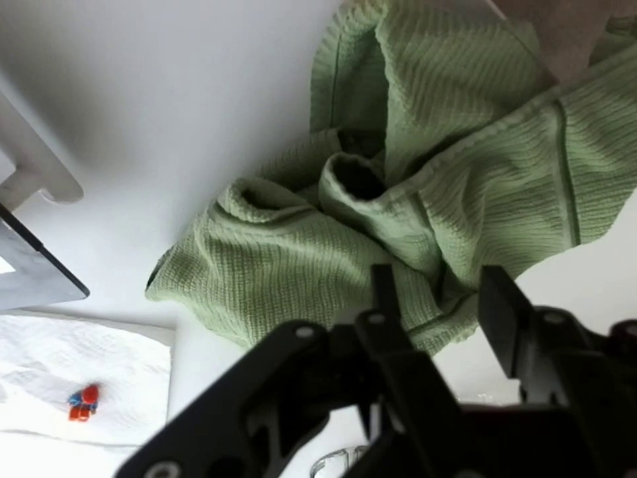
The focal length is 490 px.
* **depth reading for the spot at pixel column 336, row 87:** 245 mm
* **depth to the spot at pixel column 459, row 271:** 240 mm
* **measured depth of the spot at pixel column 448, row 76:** 207 mm
